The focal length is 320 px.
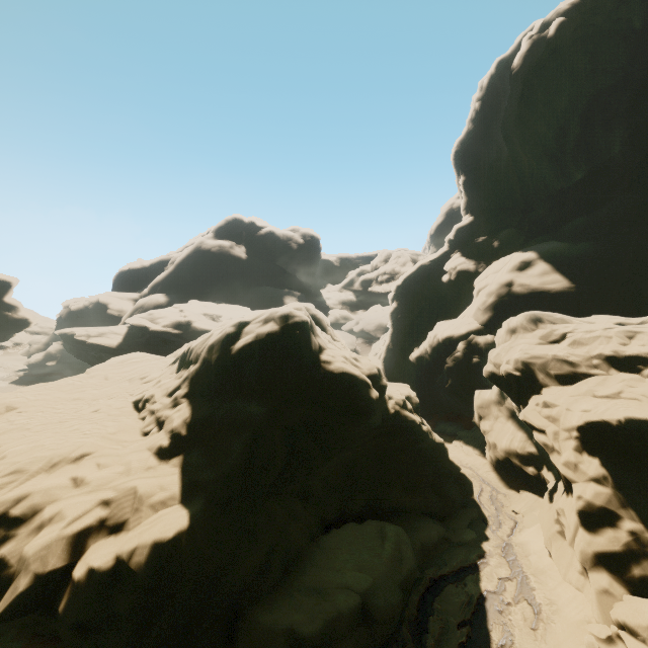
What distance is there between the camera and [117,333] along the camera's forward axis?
1891 inches

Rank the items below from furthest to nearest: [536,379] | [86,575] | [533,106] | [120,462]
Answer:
1. [533,106]
2. [536,379]
3. [120,462]
4. [86,575]

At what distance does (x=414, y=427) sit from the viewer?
1573 centimetres

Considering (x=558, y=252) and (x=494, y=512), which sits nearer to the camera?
(x=494, y=512)

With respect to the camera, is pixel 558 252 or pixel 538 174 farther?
pixel 538 174

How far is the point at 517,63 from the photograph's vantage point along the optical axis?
33.6 metres

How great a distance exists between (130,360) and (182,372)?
10537mm

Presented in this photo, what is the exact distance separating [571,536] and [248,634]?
481 inches

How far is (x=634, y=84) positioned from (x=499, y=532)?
39.3m

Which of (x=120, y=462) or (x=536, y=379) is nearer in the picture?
(x=120, y=462)

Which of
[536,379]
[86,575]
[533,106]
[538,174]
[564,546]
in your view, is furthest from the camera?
[538,174]

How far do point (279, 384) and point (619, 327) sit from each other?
18074 millimetres

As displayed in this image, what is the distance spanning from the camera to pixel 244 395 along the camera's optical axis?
38.9ft

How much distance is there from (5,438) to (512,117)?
1876 inches

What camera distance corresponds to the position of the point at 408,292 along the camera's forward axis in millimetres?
44625

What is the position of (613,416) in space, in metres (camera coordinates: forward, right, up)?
(12.98, 11.58, -3.71)

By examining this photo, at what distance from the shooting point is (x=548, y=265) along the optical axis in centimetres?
2833

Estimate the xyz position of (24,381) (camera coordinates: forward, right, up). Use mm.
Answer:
(63844, -58956, -11272)

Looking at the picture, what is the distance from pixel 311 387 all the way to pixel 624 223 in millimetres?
33257

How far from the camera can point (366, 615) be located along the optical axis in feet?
33.8

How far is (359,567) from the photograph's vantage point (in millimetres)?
11516

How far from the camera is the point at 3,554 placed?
26.5ft

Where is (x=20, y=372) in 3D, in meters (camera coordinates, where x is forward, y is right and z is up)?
(66.56, -62.30, -9.88)
